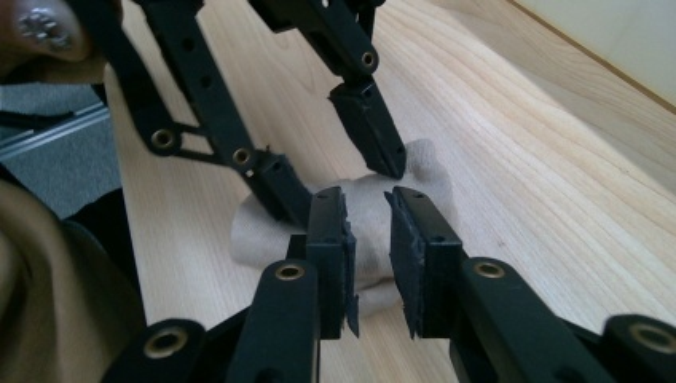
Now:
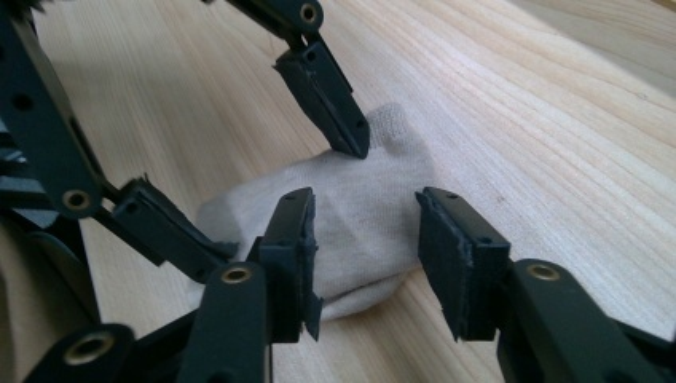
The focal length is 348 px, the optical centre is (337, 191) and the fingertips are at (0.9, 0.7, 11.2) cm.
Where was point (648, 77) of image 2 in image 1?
[630, 155]
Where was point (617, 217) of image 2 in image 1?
[596, 271]
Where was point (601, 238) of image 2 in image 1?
[582, 286]
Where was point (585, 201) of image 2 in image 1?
[571, 254]
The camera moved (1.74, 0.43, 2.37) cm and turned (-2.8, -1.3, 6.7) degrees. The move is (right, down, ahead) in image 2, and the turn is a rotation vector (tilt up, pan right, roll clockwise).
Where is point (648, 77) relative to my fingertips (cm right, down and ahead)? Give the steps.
Match in image 1: (630, 155)
Lens distortion: small
Corrected for the turn = (630, 155) rotated by (2.8, 1.3, -6.7) degrees = (639, 101)
Shift in y = 101 − 77 = 24 px
Pixels from centre = 101 − 191 = -90 px
Depth = (focal length × move down − pixels from centre × move ahead) ÷ shift = (348 × 0.43 − (-90) × 2.37) ÷ 24 = (149.64 − (-213.3)) ÷ 24 = 362.94 ÷ 24 = 15.1 cm
Right of the camera = (x − centre x) × depth ÷ focal length = (648 − 337) × 15.1 ÷ 348 = 13.5 cm
Down from the camera = (y − centre y) × depth ÷ focal length = (77 − 191) × 15.1 ÷ 348 = -4.9 cm
From the fingertips = (right, down, depth) − fingertips = (13.5, -4.9, 15.1) − (0.9, 0.7, 11.2) = (12.6, -5.6, 3.9) cm
Between the fingers? no
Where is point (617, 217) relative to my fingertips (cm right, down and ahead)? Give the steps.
Match in image 1: (596, 271)
Lens distortion: small
Corrected for the turn = (596, 271) rotated by (2.8, 1.3, -6.7) degrees = (613, 223)
Shift in y = 223 − 217 = 6 px, too small to triangulate
Depth ≈ 12.2 cm
Right of the camera = (x − centre x) × depth ÷ focal length = (617 − 337) × 12.2 ÷ 348 = 9.8 cm
Down from the camera = (y − centre y) × depth ÷ focal length = (217 − 191) × 12.2 ÷ 348 = 0.9 cm
From the fingertips = (right, down, depth) − fingertips = (9.8, 0.9, 12.2) − (0.9, 0.7, 11.2) = (8.9, 0.2, 1.0) cm
Between the fingers? no
